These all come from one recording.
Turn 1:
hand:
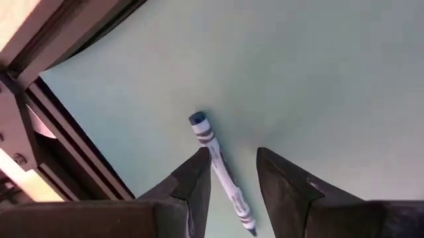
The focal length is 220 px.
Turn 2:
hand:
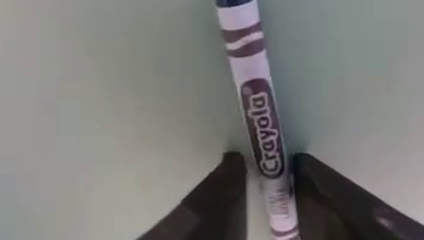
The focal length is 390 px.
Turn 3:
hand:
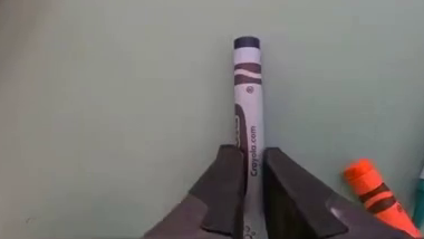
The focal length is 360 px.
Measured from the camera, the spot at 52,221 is 10.3cm away.
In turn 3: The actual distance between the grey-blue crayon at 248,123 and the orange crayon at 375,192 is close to 3.8cm.
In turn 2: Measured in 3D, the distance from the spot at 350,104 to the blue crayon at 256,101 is 2.4cm.
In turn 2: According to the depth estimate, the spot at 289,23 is 8.6cm from the camera.
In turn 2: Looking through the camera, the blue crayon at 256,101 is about 8.9cm away.
